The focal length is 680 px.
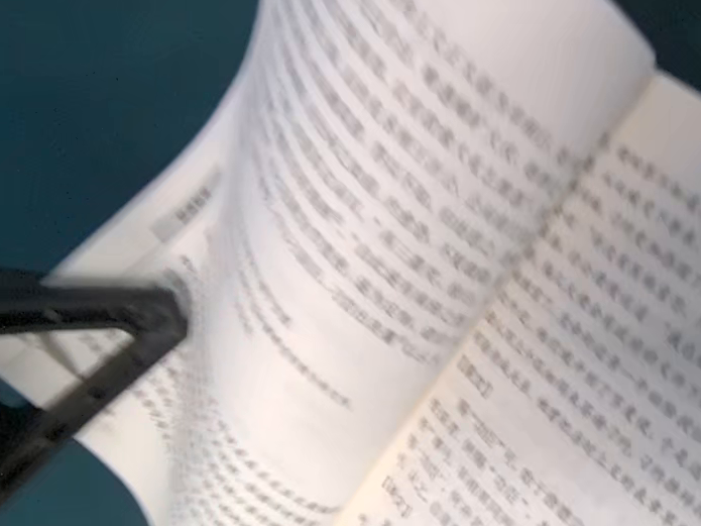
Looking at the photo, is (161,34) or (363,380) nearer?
(363,380)

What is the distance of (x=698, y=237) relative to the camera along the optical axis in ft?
0.475

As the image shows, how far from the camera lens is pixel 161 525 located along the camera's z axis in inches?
9.31

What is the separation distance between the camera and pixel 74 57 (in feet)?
0.965

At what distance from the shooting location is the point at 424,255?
0.527 feet

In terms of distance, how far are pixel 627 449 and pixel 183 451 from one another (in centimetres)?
13.7

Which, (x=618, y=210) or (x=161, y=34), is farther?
(x=161, y=34)

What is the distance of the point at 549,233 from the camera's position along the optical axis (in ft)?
0.538

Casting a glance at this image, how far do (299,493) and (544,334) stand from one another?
84mm

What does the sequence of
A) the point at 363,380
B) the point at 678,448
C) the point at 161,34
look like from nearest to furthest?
the point at 678,448 → the point at 363,380 → the point at 161,34

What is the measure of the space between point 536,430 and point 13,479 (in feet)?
0.457

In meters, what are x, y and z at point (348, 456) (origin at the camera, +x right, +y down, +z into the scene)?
(0.001, 0.051, 0.189)

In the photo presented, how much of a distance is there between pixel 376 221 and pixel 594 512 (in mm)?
85

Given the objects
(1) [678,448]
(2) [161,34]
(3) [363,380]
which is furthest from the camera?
(2) [161,34]

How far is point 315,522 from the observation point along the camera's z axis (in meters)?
0.198

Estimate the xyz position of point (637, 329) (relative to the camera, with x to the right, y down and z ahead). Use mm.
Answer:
(68, 15, 152)

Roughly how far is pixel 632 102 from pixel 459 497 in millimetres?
103

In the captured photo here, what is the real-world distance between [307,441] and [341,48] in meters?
0.097

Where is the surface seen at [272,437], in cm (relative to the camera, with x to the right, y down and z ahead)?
(-2.0, 4.6, 19.1)

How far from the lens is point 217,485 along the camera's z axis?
205mm

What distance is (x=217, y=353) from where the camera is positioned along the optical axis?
7.81 inches

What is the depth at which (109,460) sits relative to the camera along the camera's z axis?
246mm

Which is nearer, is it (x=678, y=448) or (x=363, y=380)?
(x=678, y=448)
